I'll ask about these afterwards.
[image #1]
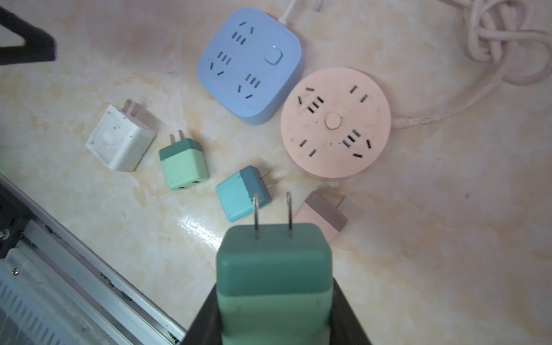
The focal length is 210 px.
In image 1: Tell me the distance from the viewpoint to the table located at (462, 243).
The table located at (462, 243) sits about 194 mm away.

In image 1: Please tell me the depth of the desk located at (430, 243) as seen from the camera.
I'd estimate 199 mm.

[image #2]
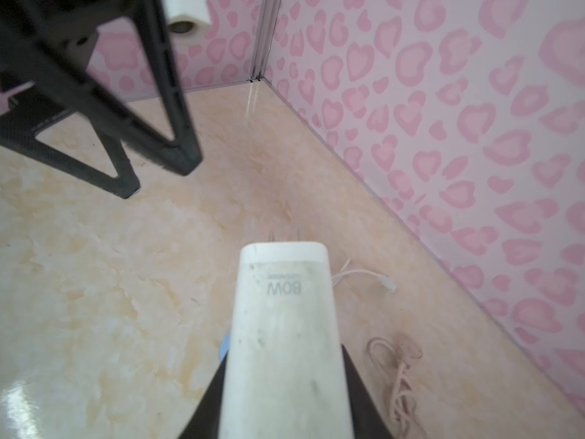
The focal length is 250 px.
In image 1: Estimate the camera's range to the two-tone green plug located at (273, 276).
I'd say 69 mm.

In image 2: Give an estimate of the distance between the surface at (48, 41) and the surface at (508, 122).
Best guess: 587 mm.

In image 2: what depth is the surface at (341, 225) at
That's 543 mm.

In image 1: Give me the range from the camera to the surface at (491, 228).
Roughly 191 mm.

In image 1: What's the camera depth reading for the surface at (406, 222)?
Approximately 204 mm.

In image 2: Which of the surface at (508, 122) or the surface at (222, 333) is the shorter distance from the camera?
The closer one is the surface at (222, 333).

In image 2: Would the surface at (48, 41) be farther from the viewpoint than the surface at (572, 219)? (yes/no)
no

